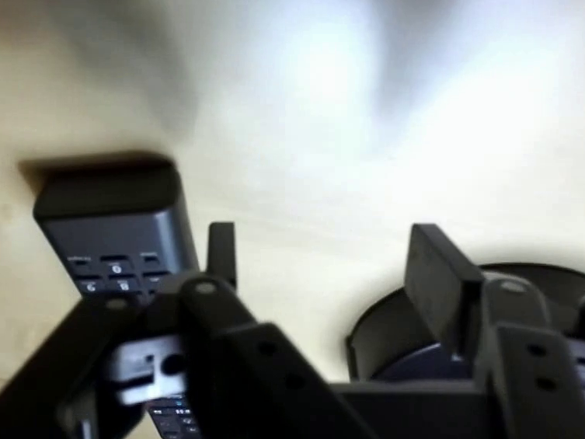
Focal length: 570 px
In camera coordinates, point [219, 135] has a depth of 188 mm.
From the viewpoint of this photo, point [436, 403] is 97 mm away.
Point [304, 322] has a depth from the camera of 269 mm.
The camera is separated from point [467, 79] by 174 mm.
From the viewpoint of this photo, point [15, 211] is 213 mm away.
